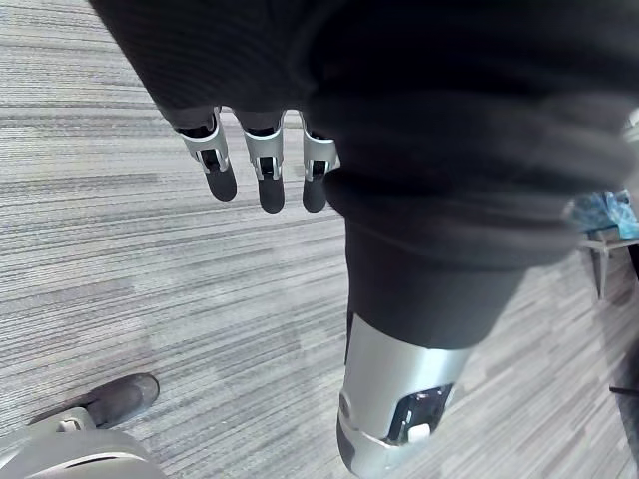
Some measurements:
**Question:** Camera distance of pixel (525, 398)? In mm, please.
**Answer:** Approximately 974 mm.

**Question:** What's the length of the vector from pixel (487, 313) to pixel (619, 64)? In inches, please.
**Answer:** Approximately 2.2 in.

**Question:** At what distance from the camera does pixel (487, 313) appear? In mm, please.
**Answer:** Approximately 79 mm.

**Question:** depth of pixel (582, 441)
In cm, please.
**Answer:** Approximately 108.0 cm.

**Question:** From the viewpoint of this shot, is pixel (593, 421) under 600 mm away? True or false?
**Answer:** False.

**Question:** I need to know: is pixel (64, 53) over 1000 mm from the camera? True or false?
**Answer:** False.

